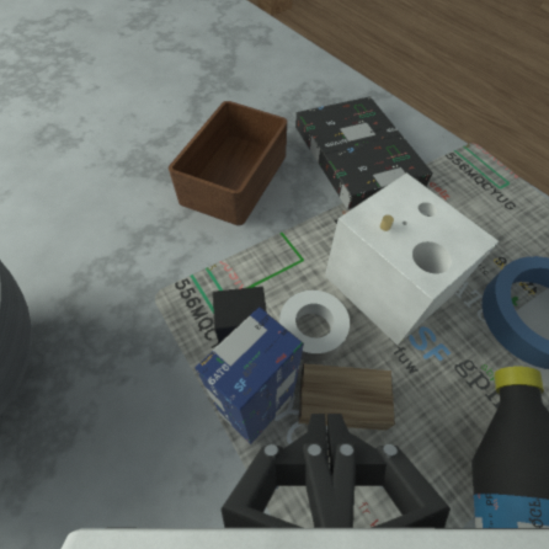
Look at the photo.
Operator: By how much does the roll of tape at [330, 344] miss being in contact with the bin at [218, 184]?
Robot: ~4.1 inches
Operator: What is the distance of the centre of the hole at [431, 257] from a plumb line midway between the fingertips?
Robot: ~6.2 inches
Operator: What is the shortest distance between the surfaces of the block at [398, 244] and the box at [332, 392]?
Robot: ~1.4 inches
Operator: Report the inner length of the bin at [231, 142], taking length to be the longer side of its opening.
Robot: ~4.5 inches
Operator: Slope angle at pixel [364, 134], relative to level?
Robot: ~0°
